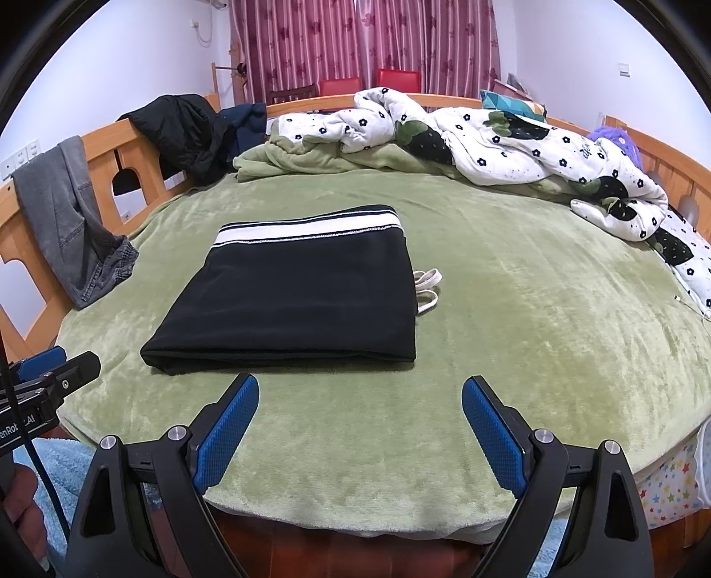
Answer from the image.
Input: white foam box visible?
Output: no
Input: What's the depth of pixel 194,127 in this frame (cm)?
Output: 70.9cm
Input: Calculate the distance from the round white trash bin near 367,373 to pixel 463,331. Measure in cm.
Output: round white trash bin not visible
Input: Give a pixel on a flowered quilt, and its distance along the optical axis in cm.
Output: 510,142, 61.9cm
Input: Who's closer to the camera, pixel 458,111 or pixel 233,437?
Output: pixel 233,437
